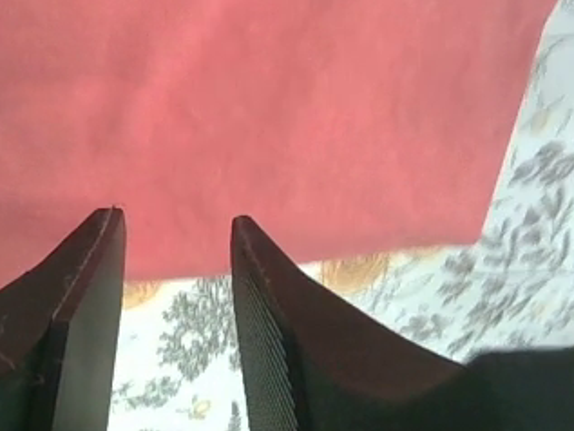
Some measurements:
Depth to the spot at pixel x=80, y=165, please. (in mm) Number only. 185
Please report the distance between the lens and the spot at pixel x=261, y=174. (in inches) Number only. 8.7
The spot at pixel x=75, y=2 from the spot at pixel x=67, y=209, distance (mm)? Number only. 59
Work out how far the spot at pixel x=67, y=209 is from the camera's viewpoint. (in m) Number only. 0.190
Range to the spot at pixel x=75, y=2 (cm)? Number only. 15.8
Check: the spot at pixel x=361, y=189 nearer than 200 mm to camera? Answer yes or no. no
